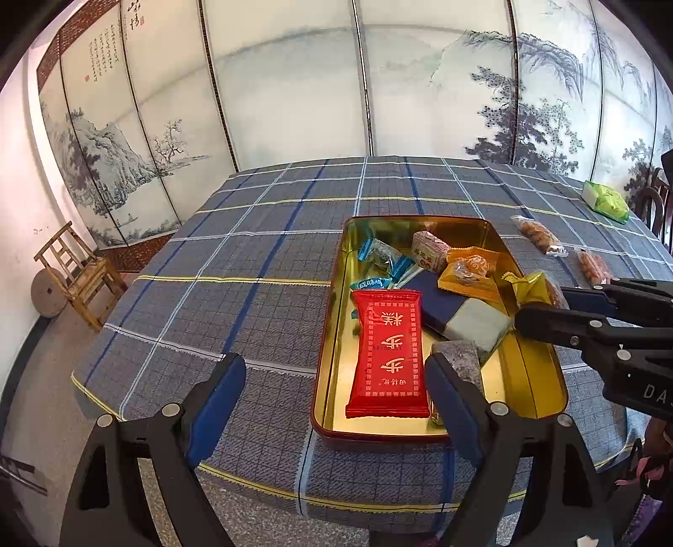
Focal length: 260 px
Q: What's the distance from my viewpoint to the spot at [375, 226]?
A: 29.6 cm
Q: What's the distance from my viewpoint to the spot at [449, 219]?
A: 27.6 cm
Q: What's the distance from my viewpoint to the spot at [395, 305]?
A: 21.3 cm
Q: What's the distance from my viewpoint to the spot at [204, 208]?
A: 52.8 cm
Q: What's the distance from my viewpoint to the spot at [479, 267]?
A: 22.9 cm
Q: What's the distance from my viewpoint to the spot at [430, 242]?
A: 26.9 cm
